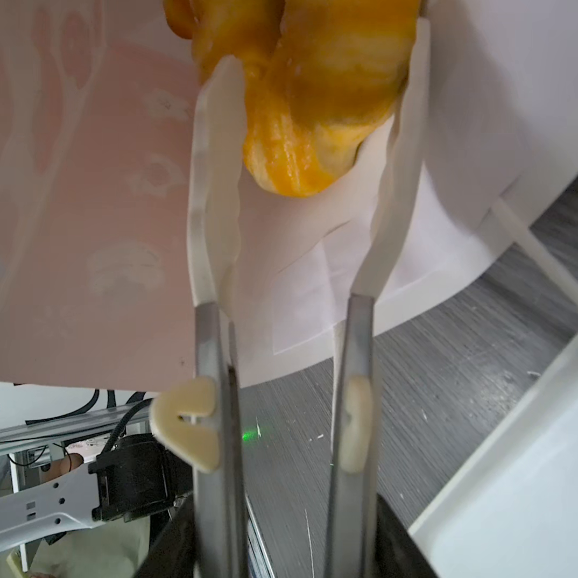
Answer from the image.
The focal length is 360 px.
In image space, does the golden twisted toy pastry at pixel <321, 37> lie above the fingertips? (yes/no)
Yes.

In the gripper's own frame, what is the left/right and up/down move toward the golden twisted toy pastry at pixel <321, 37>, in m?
The end effector points straight at the golden twisted toy pastry at pixel <321, 37> after shifting 0.014 m to the right and 0.108 m up.

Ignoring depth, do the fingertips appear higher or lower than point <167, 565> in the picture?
The fingertips are higher in the picture.

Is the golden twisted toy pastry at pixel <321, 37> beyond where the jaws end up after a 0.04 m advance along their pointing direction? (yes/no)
yes

